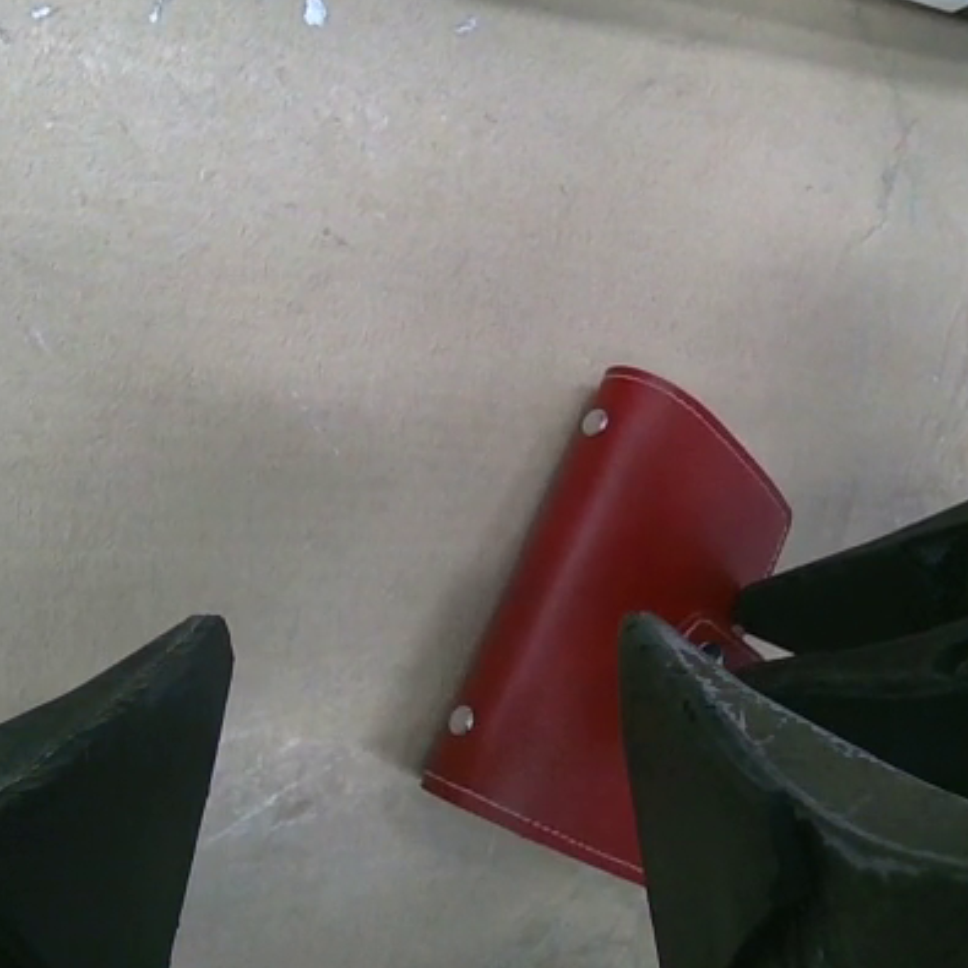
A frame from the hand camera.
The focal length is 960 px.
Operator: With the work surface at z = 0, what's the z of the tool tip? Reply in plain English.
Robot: The drop is 2 in.
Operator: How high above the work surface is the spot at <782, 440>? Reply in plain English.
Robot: It's 0 in up.
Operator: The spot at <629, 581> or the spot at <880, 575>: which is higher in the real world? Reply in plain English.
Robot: It's the spot at <880, 575>.
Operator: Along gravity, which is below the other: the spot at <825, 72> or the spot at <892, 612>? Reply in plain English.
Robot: The spot at <825, 72> is lower.
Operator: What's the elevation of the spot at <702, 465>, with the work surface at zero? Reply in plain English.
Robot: It's 1 in up.
